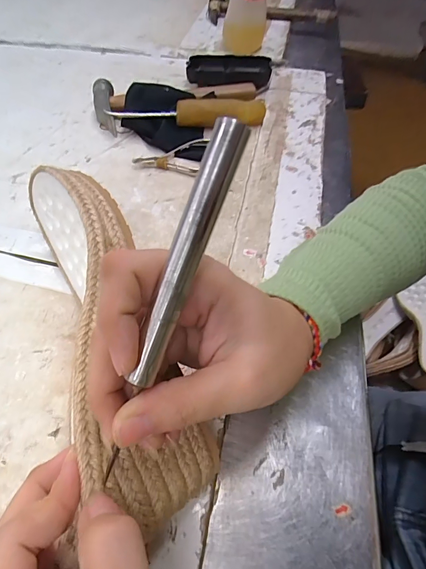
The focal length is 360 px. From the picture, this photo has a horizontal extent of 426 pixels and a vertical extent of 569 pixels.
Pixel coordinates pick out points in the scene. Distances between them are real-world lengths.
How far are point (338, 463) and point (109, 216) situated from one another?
0.205m

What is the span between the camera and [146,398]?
13.6cm

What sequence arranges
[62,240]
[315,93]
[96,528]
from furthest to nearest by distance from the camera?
1. [315,93]
2. [62,240]
3. [96,528]

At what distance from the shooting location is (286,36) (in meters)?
0.634

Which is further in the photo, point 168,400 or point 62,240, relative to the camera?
point 62,240

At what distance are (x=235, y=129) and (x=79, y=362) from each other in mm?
123

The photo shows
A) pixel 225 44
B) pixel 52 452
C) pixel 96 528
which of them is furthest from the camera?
pixel 225 44

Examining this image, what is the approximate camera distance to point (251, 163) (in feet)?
1.298

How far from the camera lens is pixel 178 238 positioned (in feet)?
0.431

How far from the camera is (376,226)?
260 mm

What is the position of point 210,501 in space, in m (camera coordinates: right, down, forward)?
(-0.003, 0.118, 0.192)

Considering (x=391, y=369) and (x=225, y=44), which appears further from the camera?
(x=391, y=369)

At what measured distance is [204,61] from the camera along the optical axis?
501 mm

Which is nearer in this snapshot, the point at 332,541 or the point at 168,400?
the point at 168,400

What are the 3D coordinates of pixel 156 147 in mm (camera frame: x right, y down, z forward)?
(-67, -154, 398)

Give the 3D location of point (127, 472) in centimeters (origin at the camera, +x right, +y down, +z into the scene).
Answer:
(-3.8, 8.2, 14.9)

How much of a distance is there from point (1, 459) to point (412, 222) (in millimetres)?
307

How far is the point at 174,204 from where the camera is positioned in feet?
1.132

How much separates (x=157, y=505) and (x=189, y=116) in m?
0.388

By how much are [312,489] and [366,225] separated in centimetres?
17.4

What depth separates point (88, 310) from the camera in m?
0.179

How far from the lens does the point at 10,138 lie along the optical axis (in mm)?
399

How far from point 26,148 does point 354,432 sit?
423 millimetres
